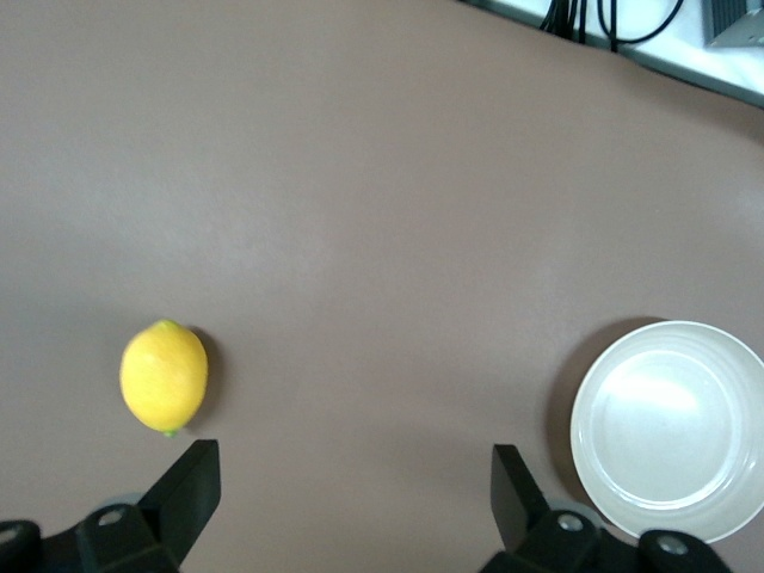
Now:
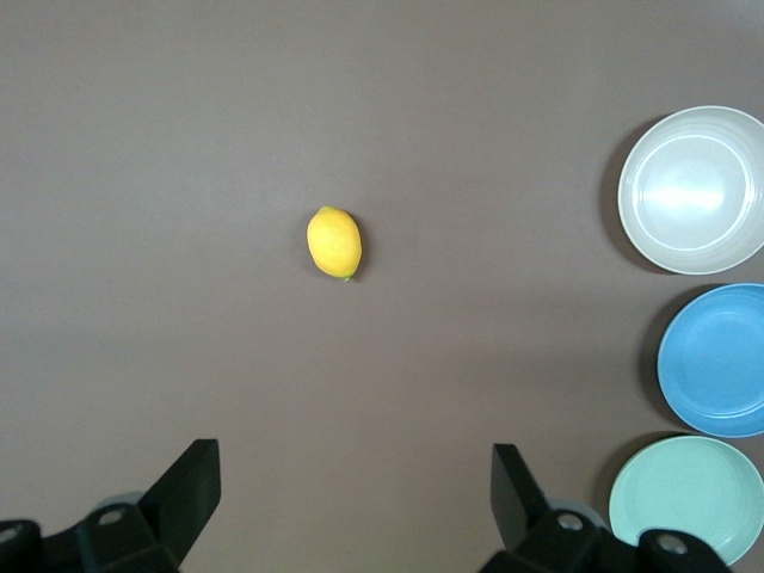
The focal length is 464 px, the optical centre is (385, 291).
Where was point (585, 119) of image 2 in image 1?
[549, 295]
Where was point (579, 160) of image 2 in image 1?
[532, 345]
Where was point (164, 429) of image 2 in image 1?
out of view
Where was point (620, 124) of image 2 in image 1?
[591, 312]
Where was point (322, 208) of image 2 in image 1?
[160, 323]
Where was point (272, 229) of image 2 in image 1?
[83, 331]
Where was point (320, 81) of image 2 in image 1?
[213, 150]
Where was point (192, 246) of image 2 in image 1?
out of view
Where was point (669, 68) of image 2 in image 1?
[661, 260]
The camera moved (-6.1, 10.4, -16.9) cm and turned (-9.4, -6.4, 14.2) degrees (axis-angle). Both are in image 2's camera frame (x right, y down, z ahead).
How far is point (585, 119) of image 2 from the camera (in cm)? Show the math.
Match in image 1: (549, 295)
Lens distortion: small
Without the rotation = (549, 295) rotated by (9.4, 6.4, -14.2) degrees = (599, 167)
Disparity in y = 167 − 119 = 48 px
Pixels from centre = 167 − 291 = -124 px
Depth = (focal length × move down − pixels from centre × move ahead) ÷ disparity = (464 × 10.4 − (-124) × (-16.9)) ÷ 48 = (4825.6 − 2095.6) ÷ 48 = 2730 ÷ 48 = 56.9 cm
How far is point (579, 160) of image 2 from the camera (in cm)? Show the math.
Match in image 1: (532, 345)
Lens distortion: small
Without the rotation = (532, 345) rotated by (9.4, 6.4, -14.2) degrees = (591, 224)
Disparity in y = 224 − 160 = 64 px
Pixels from centre = 224 − 291 = -67 px
Depth = (focal length × move down − pixels from centre × move ahead) ÷ disparity = (464 × 10.4 − (-67) × (-16.9)) ÷ 64 = (4825.6 − 1132.3) ÷ 64 = 3693.3 ÷ 64 = 57.7 cm
